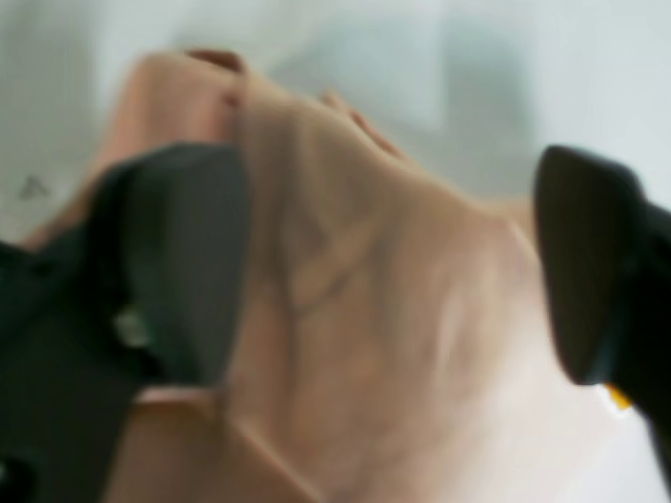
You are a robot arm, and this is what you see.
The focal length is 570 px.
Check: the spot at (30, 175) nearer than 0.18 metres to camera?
No
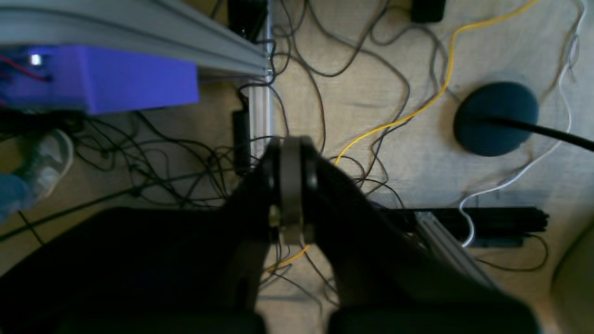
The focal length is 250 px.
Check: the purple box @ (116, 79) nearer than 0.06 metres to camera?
No
